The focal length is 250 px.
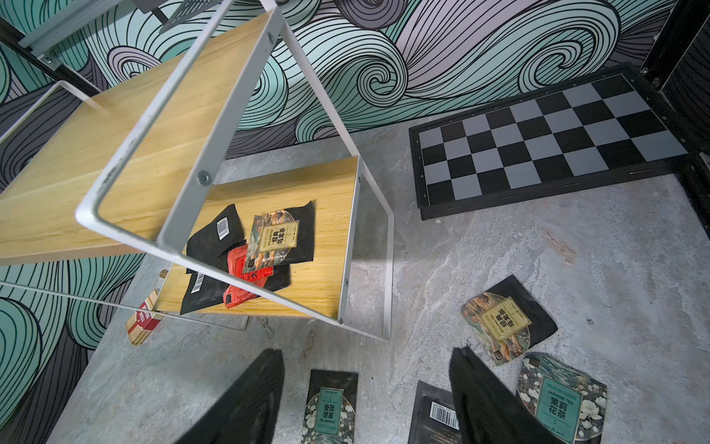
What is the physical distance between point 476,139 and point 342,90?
316 millimetres

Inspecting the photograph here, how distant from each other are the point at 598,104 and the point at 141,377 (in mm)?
936

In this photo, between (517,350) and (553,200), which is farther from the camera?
(553,200)

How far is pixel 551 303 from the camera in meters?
0.32

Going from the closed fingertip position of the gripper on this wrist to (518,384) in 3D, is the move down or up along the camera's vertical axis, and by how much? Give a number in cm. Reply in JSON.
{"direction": "down", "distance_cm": 13.3}

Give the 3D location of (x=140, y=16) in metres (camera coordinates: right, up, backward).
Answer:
(-0.439, 0.373, -0.493)

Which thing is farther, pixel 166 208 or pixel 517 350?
pixel 517 350

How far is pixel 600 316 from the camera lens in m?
0.30

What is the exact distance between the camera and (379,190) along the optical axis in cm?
40.3

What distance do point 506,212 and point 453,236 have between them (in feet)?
0.29

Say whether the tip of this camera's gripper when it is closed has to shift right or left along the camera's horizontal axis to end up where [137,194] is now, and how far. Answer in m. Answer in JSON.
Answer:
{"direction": "left", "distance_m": 0.120}

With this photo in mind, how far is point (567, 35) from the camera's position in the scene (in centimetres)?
44.3

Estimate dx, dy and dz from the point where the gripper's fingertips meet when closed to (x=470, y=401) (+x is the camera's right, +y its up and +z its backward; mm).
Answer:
(36, -6, 12)

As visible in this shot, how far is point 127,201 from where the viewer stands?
0.13m

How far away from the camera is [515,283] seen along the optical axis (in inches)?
13.49

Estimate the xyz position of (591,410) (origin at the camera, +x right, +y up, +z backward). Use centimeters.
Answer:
(24.9, -19.4, -26.9)

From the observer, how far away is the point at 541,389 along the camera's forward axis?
28.7cm

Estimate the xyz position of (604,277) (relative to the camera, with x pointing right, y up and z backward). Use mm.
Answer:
(306, -69, -313)

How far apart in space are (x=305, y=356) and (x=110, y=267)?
0.64 metres

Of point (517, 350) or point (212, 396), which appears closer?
point (517, 350)

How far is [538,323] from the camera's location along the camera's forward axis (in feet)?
1.03

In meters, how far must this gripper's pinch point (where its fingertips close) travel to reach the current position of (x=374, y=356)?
0.31

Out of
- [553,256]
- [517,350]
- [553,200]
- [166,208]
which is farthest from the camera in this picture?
[553,200]

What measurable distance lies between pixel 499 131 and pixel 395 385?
0.40m

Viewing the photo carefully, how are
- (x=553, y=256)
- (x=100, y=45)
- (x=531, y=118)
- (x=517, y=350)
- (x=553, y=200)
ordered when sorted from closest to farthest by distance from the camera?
1. (x=517, y=350)
2. (x=553, y=256)
3. (x=553, y=200)
4. (x=531, y=118)
5. (x=100, y=45)

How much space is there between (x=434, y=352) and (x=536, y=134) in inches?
13.64

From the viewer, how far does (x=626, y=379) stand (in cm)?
27.1
